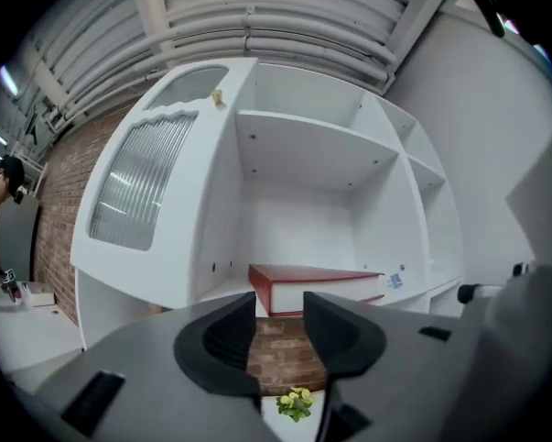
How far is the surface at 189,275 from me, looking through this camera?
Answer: 0.130 metres
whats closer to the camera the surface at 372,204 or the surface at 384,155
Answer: the surface at 384,155
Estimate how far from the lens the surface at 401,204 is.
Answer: 0.258 metres
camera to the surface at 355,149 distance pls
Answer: 0.283 metres
